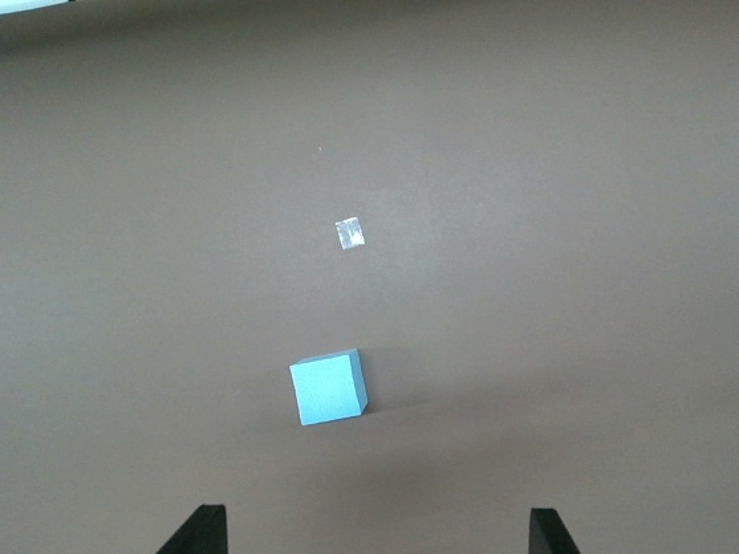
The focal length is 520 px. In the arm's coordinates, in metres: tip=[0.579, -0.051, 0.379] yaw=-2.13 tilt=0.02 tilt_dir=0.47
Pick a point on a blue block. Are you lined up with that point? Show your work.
Blue block: at (331, 390)
Spot straight below the gripper: (410, 353)
Offset right in the picture ≈ -0.077 m
Offset up in the picture ≈ -0.027 m
Picture right, in the arm's axes = (cos(yaw), sin(yaw)) = (cos(-2.13), sin(-2.13)) = (-0.531, -0.848)
Picture up, in the arm's axes = (-sin(yaw), cos(yaw)) = (0.848, -0.531)
Move = offset right × picture right + offset up × picture up = -0.077 × (-0.531, -0.848) + (-0.027) × (0.848, -0.531) = (0.018, 0.080) m
Goal = tip + move = (0.579, -0.051) + (0.018, 0.080) = (0.597, 0.029) m
Length of the move = √(0.018² + 0.080²) = 0.082 m
Lined up (within 0.02 m)? 0.082 ≥ 0.02, so no
